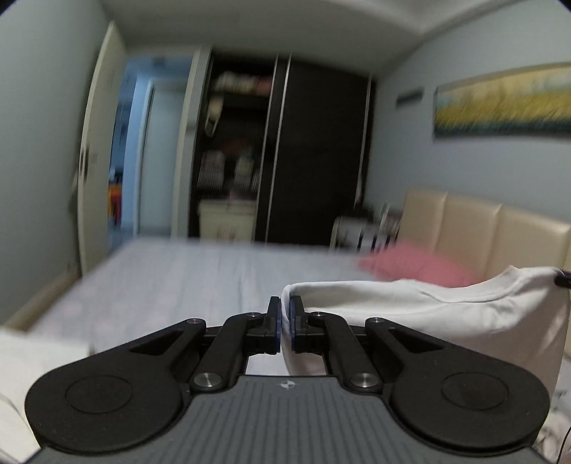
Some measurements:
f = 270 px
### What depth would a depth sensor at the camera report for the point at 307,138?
8.6 ft

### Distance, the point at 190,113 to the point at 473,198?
8.1 ft

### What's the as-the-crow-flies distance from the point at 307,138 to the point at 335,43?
3.6 ft

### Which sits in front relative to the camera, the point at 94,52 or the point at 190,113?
the point at 94,52

